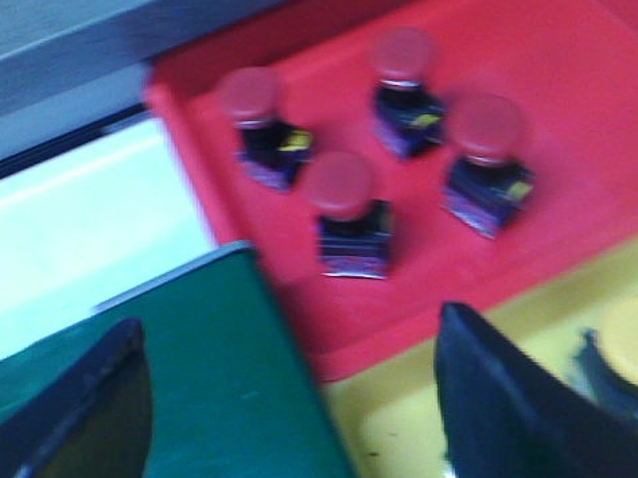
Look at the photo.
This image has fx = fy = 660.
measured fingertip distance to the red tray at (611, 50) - 39.1 centimeters.
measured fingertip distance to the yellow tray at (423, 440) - 23.0 centimeters.
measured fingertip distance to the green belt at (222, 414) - 17.0 centimeters.
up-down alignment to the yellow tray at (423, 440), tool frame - 15.7 centimeters down.
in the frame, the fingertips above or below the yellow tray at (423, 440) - Above.
